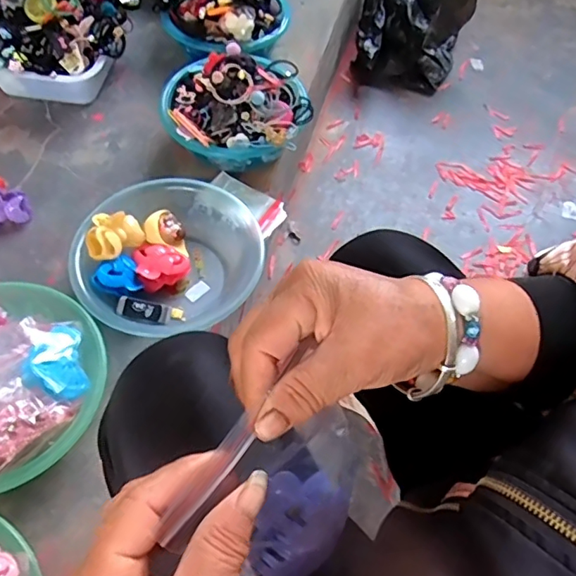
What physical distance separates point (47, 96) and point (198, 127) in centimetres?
31.3

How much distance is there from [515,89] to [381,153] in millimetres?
415

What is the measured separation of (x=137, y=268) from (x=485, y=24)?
1.279m

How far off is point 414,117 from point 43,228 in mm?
871

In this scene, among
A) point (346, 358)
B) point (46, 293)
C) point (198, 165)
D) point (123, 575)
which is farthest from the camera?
point (198, 165)

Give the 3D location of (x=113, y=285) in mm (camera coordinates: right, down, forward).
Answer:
(-221, -3, 657)

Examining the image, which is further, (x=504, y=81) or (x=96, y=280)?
(x=504, y=81)

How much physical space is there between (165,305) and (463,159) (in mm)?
789

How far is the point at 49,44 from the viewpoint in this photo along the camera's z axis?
2.669ft

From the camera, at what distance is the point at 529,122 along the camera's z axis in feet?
4.024

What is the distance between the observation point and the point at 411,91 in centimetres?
128.8

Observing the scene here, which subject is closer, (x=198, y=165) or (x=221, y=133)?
(x=221, y=133)

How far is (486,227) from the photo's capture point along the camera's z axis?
105.7cm

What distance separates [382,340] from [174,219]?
57.0cm

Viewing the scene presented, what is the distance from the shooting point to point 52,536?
0.555 m

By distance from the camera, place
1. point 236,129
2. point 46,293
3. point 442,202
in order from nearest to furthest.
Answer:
1. point 46,293
2. point 236,129
3. point 442,202

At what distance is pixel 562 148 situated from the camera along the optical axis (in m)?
1.194

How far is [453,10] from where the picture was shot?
124.6 centimetres

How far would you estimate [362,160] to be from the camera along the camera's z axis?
1.141 metres

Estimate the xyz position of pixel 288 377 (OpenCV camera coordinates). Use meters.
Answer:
(0.000, 0.040, 0.233)

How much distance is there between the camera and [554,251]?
30.3 cm

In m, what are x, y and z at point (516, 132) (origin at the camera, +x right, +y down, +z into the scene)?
(0.531, -0.361, 1.207)

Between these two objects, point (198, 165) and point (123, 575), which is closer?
point (123, 575)
